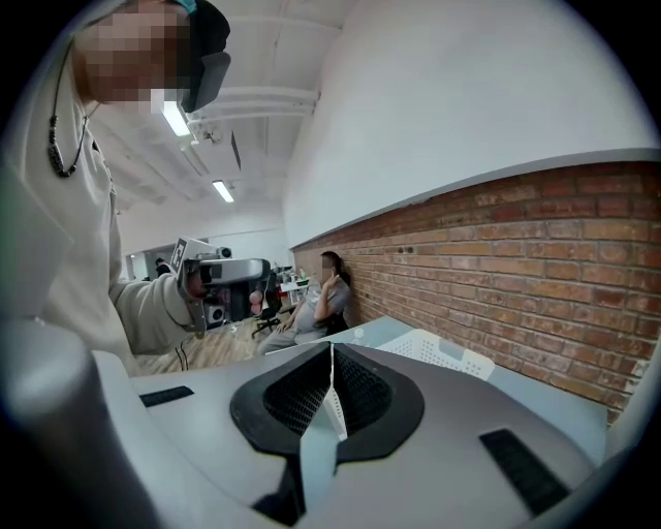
Query: Which one is more in the foreground, the surface at x=207, y=261 or the basket at x=446, y=352?
Result: The surface at x=207, y=261.
Query: I need the actual distance from the surface at x=344, y=132 to the person at x=322, y=301, not the on-screen one.
Result: Around 1241mm.
Query: Where along the depth axis is the surface at x=225, y=306, counting from the camera?
Result: Around 227mm.
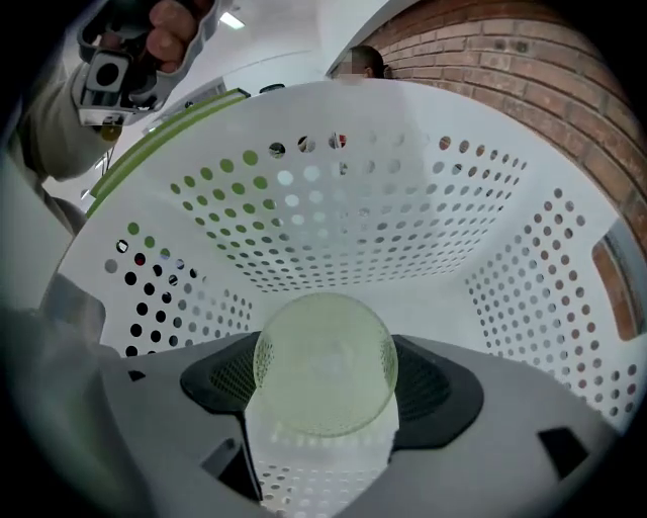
Query: Which one is more in the foreground, the surface at x=265, y=143 or the white perforated basket at x=404, y=213?
Result: The surface at x=265, y=143.
Query: I need the actual distance from the white perforated basket at x=404, y=213 to the surface at x=346, y=166, not the on-screen one.
Result: Around 67mm.
Query: Where along the depth axis is the surface at x=379, y=220, counting from the camera?
Result: Around 125mm.
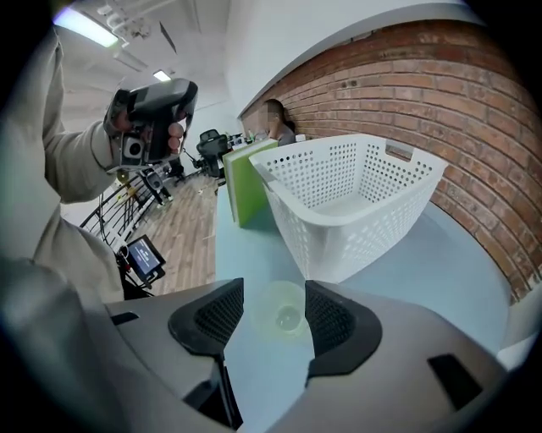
Query: Which one is more in the foreground, the surface at x=164, y=282 or the white perforated basket at x=356, y=190?
Result: The white perforated basket at x=356, y=190.
Query: I need the actual distance from the person at x=279, y=128 to the white perforated basket at x=356, y=190, not the on-screen one.
Result: Around 906mm.
Query: Where along the depth axis is the person at x=279, y=128, counting from the camera?
Result: Around 957mm.
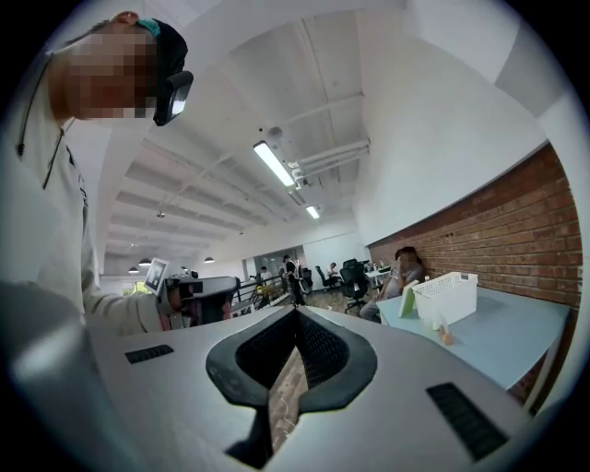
Query: Which one is more in the foreground, the surface at x=346, y=213 or the surface at x=365, y=125?
Result: The surface at x=365, y=125.
Query: I need the actual distance from the surface at x=365, y=125 to the surface at x=321, y=175, not the on-screen one.
Result: Around 1625mm.
Query: Where along the depth axis is the surface at x=192, y=125, counting from the camera?
Result: Around 1464mm.
